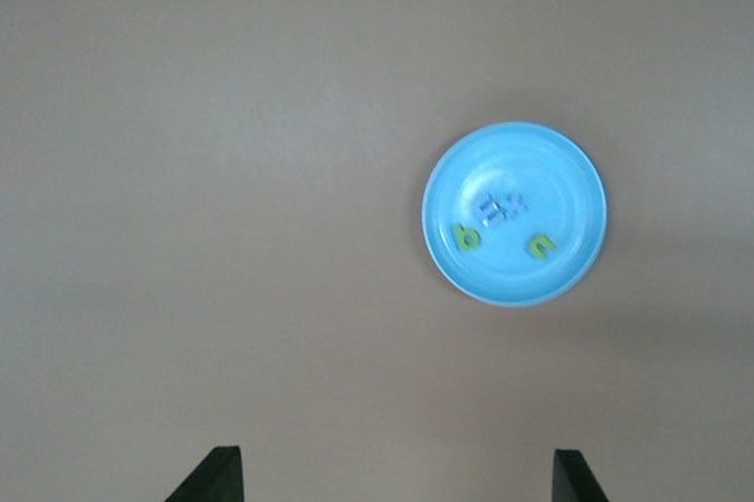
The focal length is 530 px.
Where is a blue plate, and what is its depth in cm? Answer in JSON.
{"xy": [515, 206], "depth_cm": 59.4}
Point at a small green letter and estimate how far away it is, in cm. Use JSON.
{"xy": [467, 237], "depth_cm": 60.4}
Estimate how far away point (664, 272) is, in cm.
60.2
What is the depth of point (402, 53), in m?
0.578
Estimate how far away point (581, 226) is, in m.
0.588
